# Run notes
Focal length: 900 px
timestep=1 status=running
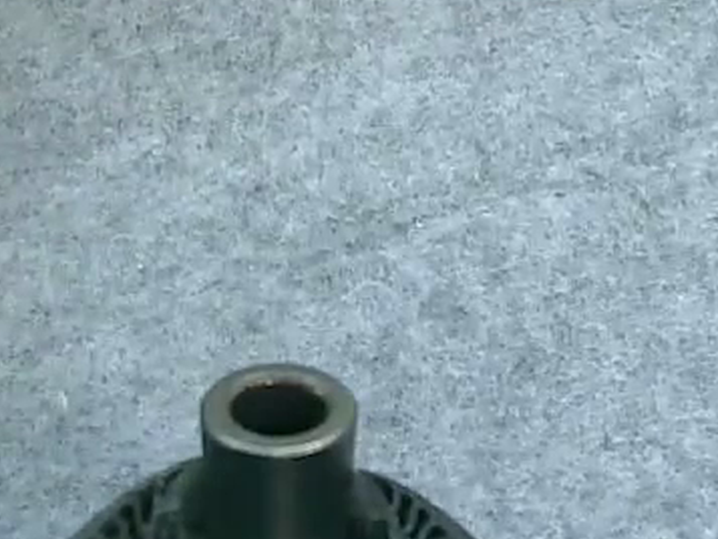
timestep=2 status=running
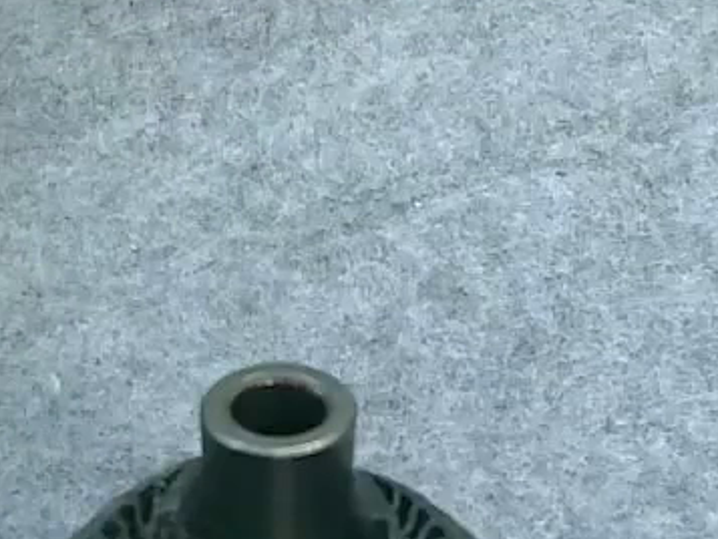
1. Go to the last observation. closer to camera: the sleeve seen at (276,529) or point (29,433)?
The sleeve seen at (276,529)
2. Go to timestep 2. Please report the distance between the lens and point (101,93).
Around 230 mm
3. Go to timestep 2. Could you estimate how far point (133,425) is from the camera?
Around 193 mm
